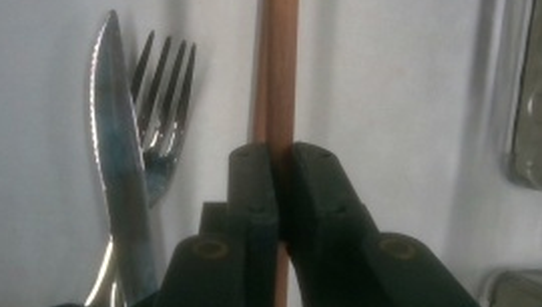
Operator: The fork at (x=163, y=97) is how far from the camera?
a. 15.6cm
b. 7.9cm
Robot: a
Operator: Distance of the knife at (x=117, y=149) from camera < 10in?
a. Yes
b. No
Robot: a
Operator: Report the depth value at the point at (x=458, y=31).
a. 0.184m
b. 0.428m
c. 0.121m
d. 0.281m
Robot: a
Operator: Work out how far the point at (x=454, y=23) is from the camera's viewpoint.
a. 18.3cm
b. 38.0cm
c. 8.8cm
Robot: a
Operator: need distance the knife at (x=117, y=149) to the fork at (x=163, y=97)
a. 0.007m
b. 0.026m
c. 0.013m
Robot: b
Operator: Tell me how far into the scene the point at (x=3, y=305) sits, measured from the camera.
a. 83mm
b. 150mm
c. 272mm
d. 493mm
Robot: b
